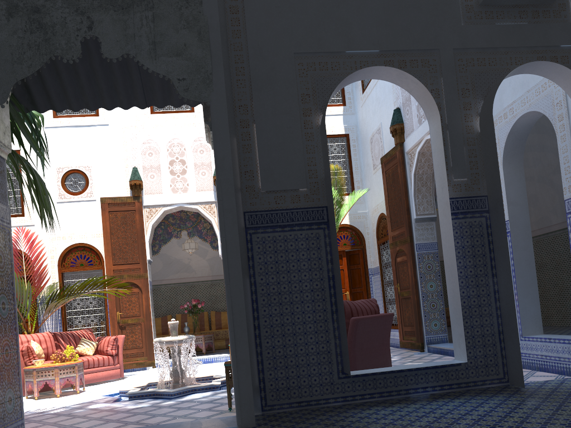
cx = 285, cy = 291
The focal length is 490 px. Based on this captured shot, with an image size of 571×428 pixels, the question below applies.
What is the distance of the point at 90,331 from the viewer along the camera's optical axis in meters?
6.29

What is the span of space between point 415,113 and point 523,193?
203 cm

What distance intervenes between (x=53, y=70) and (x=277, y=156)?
5.27 feet

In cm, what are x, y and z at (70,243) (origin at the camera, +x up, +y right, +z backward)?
(69, -309, -702)

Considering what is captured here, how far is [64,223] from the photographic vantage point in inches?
277

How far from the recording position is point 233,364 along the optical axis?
2.35 m

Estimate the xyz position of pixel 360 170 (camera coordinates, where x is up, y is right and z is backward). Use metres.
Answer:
(1.87, 1.17, -7.60)

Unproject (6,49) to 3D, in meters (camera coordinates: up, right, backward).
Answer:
(1.14, -1.32, -2.30)

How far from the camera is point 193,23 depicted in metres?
2.43

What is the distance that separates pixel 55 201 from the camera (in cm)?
704

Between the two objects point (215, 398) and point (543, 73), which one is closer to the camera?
point (543, 73)

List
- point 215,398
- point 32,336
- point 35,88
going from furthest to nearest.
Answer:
point 32,336 → point 215,398 → point 35,88

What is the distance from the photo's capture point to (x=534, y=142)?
23.0ft

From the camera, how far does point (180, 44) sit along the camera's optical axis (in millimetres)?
2414

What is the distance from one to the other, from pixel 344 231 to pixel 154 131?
127 inches

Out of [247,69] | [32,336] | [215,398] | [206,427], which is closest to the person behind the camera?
[206,427]

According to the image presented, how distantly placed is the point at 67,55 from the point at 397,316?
16.0 ft

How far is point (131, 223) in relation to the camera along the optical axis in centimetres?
707

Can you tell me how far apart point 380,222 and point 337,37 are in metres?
4.42

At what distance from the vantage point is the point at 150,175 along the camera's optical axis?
23.7 feet

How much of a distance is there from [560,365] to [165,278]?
738 centimetres

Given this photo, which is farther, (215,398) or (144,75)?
(215,398)

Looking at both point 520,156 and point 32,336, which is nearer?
point 520,156
